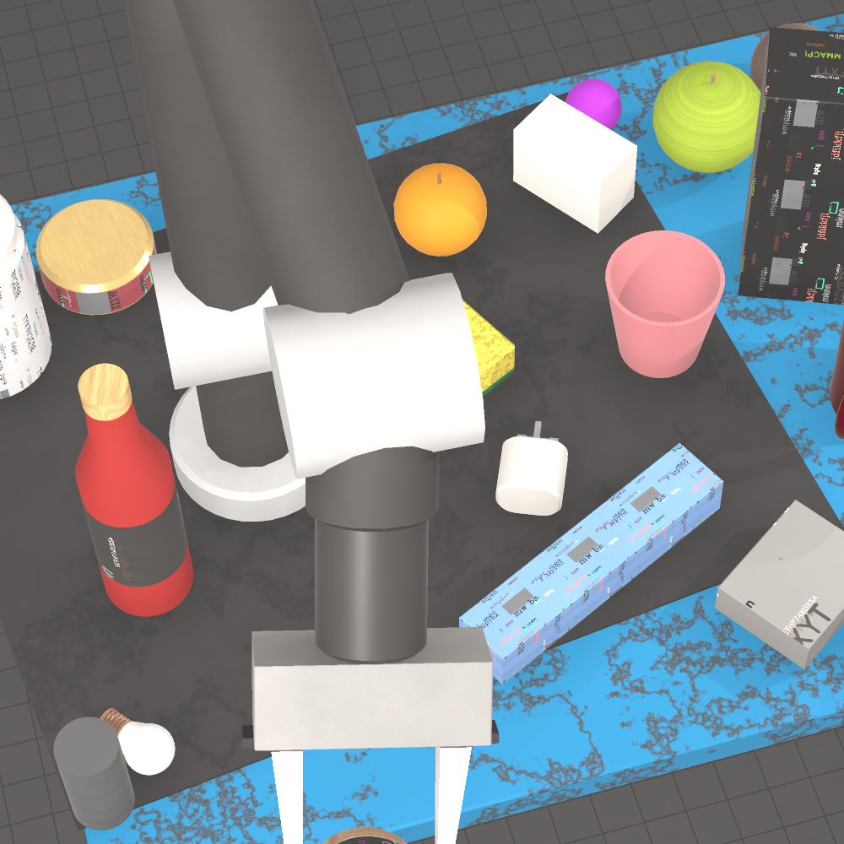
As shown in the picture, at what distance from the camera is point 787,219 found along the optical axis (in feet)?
5.59

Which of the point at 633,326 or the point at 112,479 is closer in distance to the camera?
the point at 112,479

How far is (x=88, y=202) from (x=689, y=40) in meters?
1.27

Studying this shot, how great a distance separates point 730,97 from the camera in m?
1.79

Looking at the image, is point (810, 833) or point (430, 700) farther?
point (810, 833)

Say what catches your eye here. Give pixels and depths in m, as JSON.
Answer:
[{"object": "cylinder", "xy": [94, 773], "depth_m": 1.499}, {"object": "can", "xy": [96, 256], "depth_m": 1.771}]

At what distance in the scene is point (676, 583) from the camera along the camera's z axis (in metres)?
1.65

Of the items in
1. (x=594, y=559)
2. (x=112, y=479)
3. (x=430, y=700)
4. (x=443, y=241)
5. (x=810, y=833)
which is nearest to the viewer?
(x=430, y=700)

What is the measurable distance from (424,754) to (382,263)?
1.551 feet

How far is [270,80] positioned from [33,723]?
1.34m

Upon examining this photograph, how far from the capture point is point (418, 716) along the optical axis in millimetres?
1262

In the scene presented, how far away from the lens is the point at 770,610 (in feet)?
5.26

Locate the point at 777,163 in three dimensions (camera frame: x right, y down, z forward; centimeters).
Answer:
(23.8, -17.3, 165.5)

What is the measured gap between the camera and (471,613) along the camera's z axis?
1602 mm

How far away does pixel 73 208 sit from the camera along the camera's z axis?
5.891 feet

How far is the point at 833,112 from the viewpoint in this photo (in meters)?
1.61

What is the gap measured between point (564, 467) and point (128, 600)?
305 mm

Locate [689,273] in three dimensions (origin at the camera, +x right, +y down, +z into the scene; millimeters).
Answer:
(187, -104, 1731)
